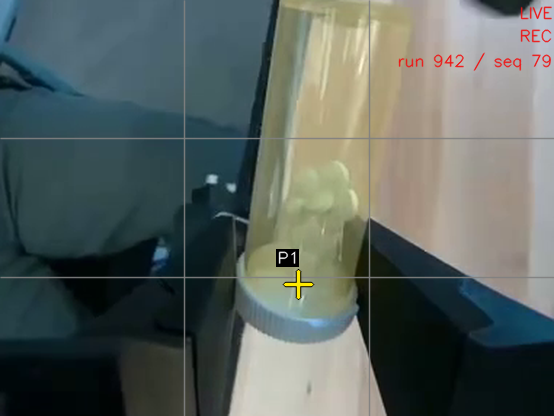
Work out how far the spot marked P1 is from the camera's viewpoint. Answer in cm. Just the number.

9.1

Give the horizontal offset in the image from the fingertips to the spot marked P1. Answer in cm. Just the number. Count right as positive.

-0.3

